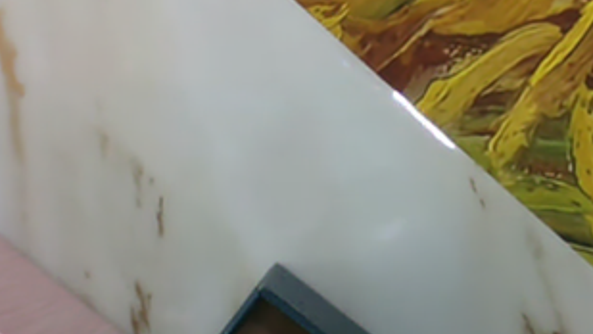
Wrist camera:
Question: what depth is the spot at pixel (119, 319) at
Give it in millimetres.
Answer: 295 millimetres

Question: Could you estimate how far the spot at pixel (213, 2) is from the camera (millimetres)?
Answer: 295 millimetres

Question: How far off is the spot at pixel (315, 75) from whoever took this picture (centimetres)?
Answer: 29.4 centimetres

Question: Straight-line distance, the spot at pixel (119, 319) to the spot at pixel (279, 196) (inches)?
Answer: 2.7 inches

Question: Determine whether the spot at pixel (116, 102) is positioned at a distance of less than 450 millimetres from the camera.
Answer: Yes

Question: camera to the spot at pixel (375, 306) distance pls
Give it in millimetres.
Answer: 292 millimetres

